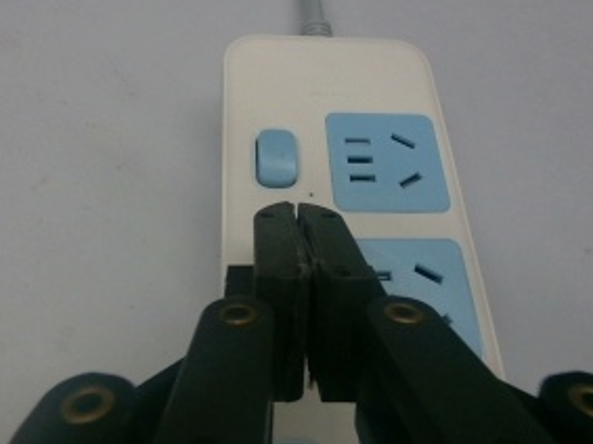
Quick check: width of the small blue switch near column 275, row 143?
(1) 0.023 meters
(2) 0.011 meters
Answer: (2) 0.011 meters
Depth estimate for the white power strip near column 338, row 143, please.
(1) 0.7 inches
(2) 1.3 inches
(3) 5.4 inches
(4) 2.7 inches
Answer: (3) 5.4 inches
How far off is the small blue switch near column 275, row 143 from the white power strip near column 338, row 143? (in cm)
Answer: 1.9 centimeters
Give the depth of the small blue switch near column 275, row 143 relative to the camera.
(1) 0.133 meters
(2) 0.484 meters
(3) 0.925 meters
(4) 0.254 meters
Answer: (1) 0.133 meters
